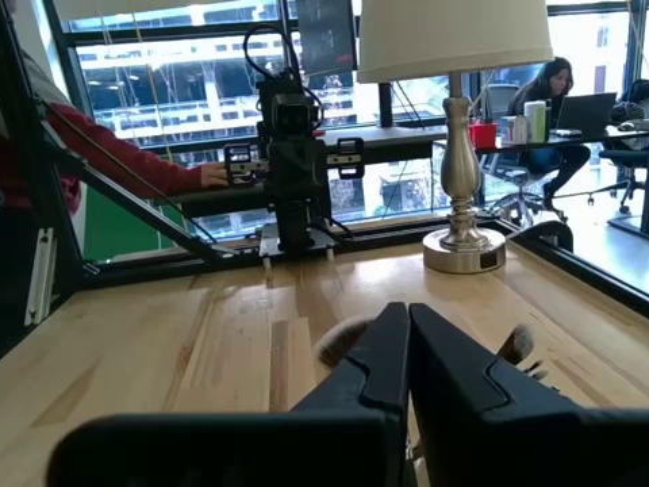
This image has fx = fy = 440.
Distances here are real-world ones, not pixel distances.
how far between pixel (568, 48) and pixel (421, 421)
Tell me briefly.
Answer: 463 cm or so.
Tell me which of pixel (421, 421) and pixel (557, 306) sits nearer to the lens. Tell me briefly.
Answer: Pixel (421, 421).
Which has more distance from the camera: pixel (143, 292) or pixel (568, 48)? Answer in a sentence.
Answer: The farther one is pixel (568, 48).
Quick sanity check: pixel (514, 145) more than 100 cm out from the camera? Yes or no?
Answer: Yes.
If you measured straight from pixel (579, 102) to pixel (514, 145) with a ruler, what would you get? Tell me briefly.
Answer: Best guess: 62 cm.
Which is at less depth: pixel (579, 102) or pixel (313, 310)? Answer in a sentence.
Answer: I'd say pixel (313, 310).
